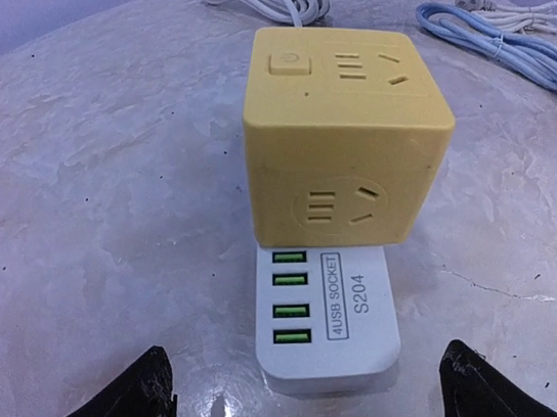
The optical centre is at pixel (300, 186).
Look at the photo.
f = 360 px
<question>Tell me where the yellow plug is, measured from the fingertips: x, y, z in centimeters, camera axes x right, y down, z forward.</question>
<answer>(1.1, -6.8, -0.4)</answer>
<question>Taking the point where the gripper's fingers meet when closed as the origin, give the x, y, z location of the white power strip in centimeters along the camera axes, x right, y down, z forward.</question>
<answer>(0.8, -0.1, 1.9)</answer>
